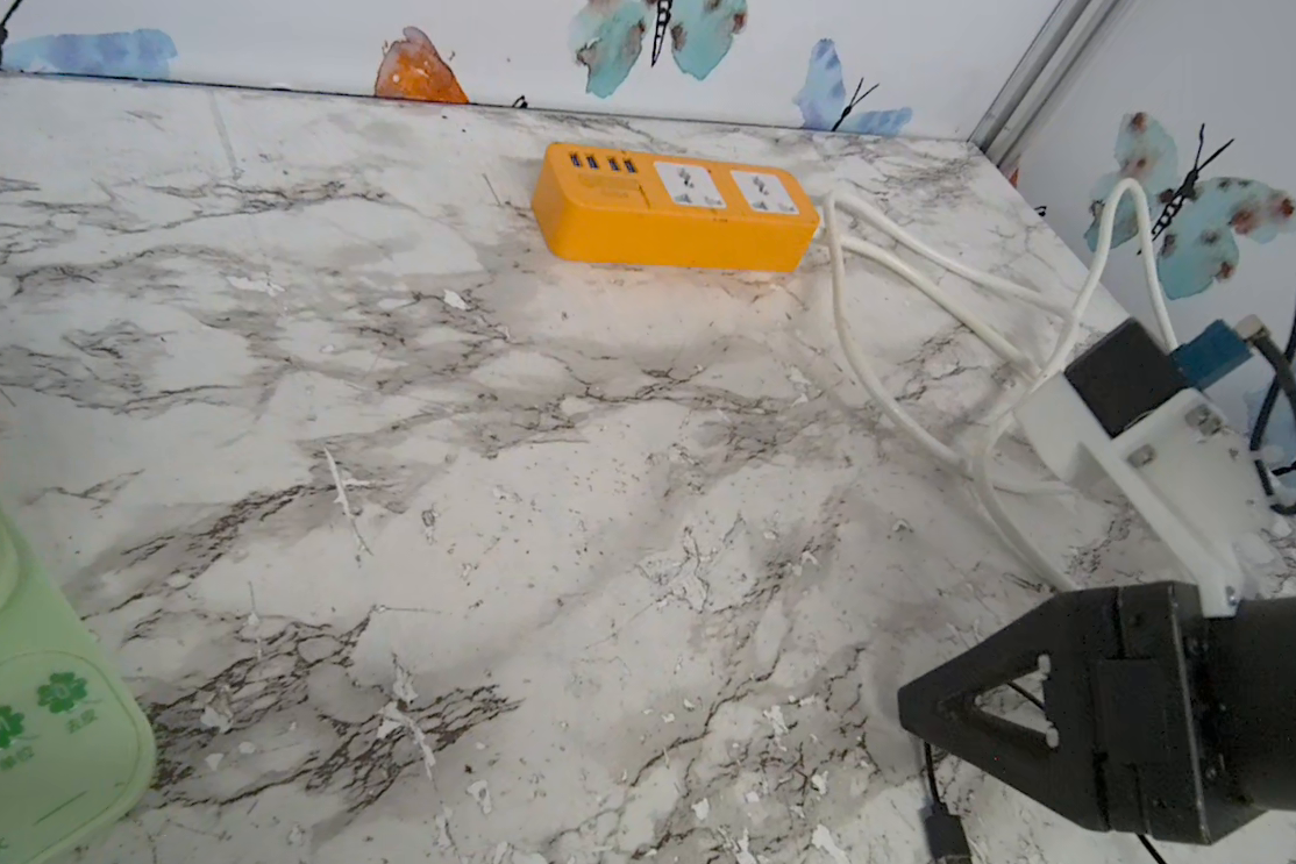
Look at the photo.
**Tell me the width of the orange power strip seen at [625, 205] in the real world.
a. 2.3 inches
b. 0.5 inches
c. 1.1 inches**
a

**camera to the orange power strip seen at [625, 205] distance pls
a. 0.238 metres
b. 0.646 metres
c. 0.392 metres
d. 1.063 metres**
c

